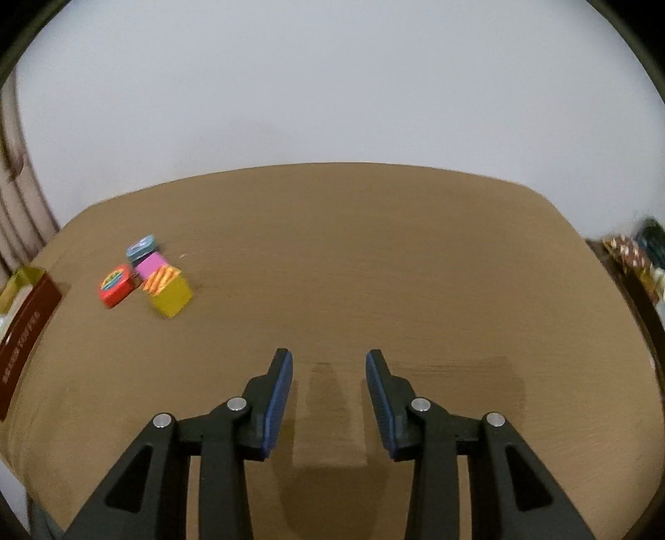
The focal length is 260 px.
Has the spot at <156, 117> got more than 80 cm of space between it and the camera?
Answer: No
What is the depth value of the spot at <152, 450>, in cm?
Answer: Roughly 5.2 cm.
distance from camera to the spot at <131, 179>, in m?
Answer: That's 0.476 m.
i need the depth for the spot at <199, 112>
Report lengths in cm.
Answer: It's 37.8 cm away.
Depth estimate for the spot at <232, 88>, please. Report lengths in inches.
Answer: Around 13.7 in.
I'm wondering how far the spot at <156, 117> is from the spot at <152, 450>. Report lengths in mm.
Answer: Estimated: 610 mm.
